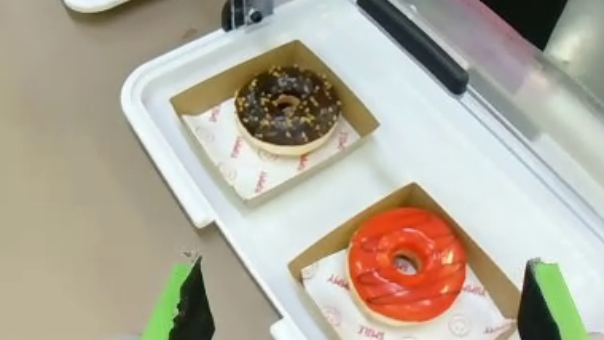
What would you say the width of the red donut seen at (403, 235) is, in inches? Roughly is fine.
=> 4 inches
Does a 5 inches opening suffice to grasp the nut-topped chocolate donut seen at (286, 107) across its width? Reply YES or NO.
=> YES
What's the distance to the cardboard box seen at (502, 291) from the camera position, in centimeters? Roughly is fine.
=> 43 centimeters
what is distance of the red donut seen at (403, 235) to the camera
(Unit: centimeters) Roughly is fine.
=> 43 centimeters
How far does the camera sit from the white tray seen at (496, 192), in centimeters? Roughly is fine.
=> 51 centimeters
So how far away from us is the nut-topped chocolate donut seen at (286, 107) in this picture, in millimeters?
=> 508 millimeters
